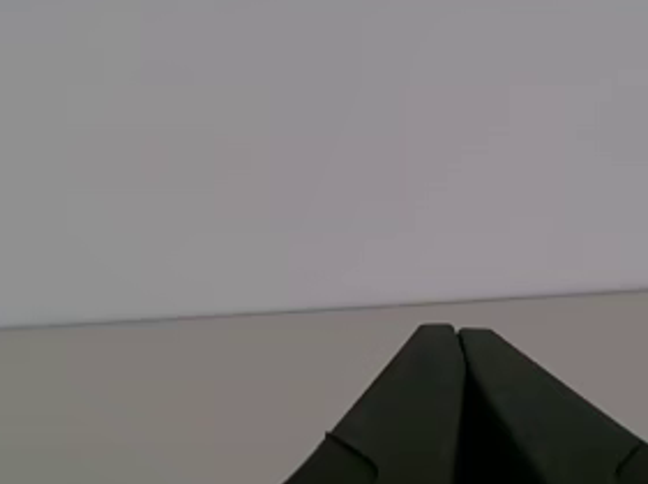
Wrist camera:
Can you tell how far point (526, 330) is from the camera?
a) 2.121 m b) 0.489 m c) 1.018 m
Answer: b
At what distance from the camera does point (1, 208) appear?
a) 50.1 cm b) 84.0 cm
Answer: a
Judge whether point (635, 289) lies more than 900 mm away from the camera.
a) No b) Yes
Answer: a
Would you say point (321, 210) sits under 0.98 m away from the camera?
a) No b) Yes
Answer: b
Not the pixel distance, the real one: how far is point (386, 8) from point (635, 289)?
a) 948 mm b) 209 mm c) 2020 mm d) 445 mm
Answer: b
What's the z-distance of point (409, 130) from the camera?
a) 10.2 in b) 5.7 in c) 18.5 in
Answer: c
